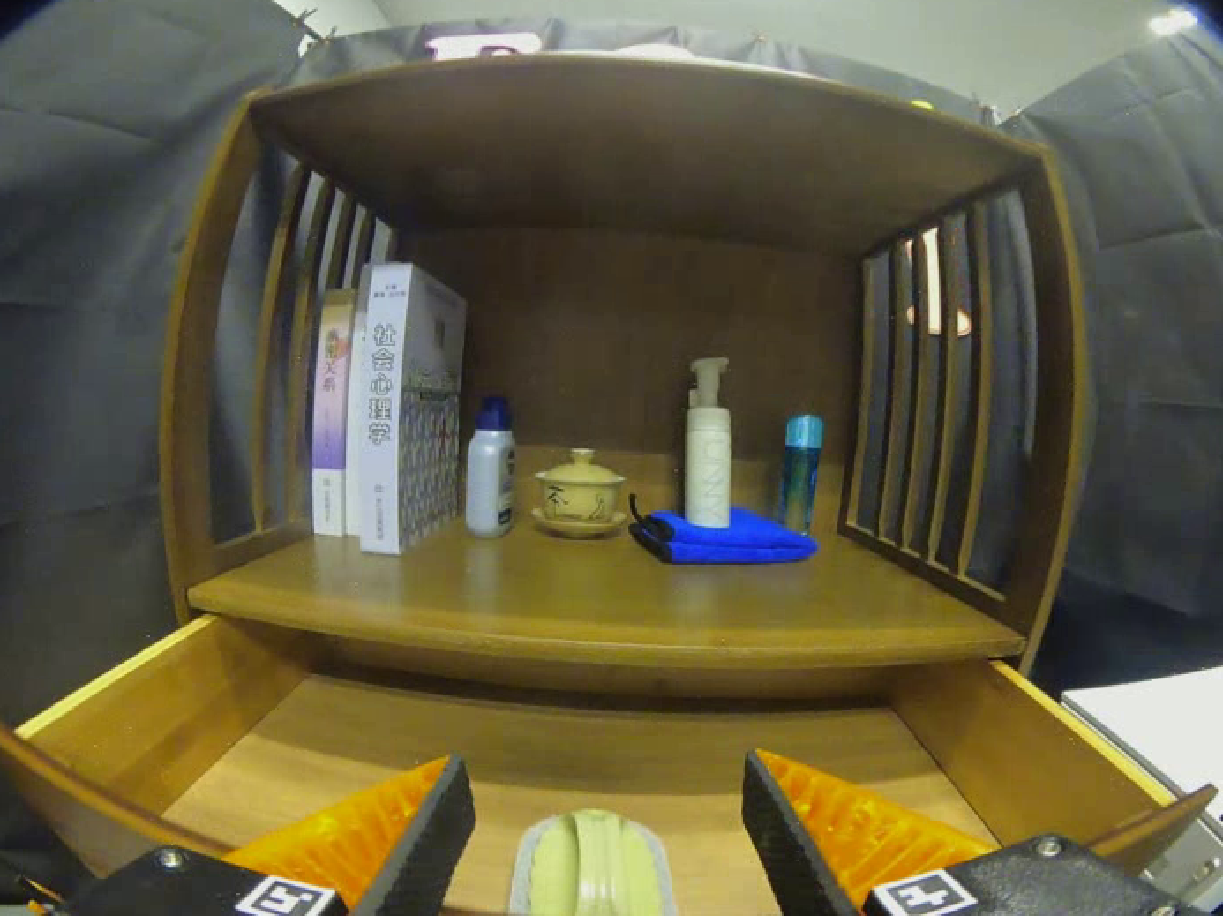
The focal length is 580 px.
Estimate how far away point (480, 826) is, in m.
0.264
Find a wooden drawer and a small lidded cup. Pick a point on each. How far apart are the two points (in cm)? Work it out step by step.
Wooden drawer: pixel (165, 708), depth ≈ 23.9 cm
Small lidded cup: pixel (579, 493), depth ≈ 49.8 cm
Difference across the image ≈ 27.1 cm
Depth difference = 49.8 − 23.9 = 25.9 cm
Total distance = √(difference across the image² + depth difference²) = √(27.1² + 25.9²) = 37.5 cm
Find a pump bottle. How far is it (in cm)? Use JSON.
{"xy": [710, 442], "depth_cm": 52.9}
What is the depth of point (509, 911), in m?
0.202
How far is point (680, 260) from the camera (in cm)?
57.5
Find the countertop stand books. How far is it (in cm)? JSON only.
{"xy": [392, 408], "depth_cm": 39.6}
